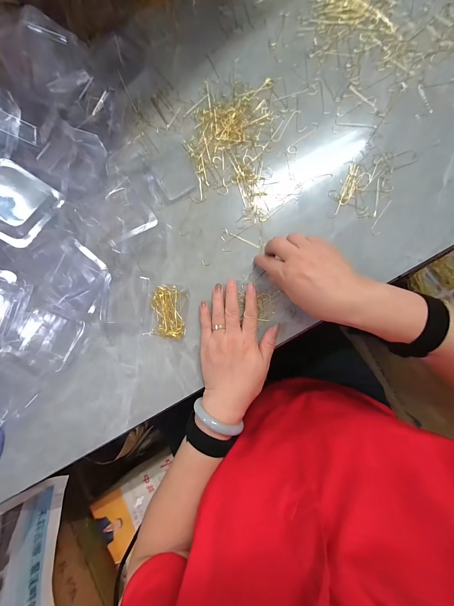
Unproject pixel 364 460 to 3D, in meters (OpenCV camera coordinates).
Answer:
(0.119, 0.136, 0.213)

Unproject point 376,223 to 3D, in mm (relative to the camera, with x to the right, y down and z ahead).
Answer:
(217, -115, 358)

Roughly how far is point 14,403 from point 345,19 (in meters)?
0.786

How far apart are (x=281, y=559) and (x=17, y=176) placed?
1.495 feet

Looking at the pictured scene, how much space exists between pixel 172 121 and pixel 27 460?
1.785ft

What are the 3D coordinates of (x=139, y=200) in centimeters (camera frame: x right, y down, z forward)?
(-13.4, -15.7, 37.9)

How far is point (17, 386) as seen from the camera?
35.4 centimetres

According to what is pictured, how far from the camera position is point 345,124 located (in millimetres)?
381

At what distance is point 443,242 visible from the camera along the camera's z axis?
0.348 meters

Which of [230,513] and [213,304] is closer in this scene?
[230,513]

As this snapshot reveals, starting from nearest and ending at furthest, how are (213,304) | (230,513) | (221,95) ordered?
(230,513) < (213,304) < (221,95)

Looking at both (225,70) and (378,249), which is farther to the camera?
(225,70)

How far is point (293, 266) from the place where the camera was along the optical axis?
28.2 cm

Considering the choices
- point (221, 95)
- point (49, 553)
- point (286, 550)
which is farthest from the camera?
point (49, 553)

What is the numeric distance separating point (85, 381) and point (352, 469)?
338 millimetres

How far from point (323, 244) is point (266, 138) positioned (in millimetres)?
210

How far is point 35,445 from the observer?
13.55 inches

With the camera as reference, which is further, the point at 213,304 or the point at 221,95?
the point at 221,95

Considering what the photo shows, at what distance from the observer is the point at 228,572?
0.191 metres

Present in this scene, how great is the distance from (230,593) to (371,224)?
424mm

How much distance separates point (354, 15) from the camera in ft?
1.327

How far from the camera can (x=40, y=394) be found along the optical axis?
0.351 metres

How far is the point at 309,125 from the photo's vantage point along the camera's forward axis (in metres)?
0.382
